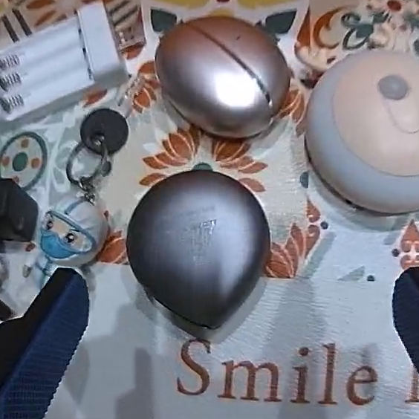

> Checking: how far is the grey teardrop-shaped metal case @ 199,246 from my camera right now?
Roughly 16.3 cm
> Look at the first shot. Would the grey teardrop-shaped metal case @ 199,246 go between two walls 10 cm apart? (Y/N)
Y
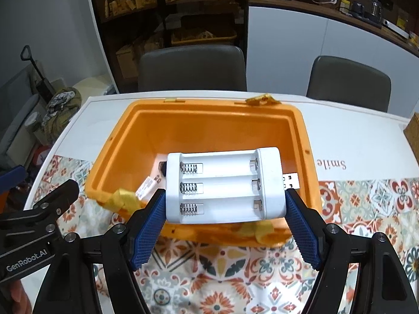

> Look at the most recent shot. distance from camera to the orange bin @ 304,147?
Roughly 22.9 cm
